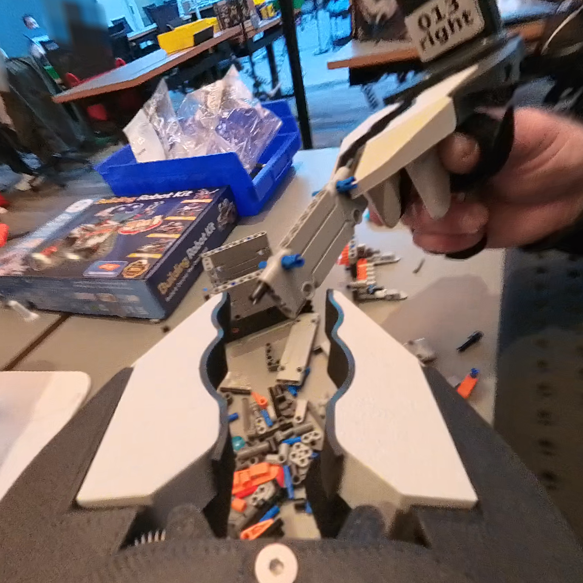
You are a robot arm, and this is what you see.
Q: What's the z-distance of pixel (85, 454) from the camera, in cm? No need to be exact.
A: about 6 cm
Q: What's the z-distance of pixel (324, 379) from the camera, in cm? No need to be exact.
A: about 30 cm
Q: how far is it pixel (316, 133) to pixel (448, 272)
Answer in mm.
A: about 2931 mm
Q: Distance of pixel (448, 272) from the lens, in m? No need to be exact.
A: about 0.37 m
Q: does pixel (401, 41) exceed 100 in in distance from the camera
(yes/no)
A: no
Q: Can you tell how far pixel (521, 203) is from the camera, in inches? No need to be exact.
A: about 9 in
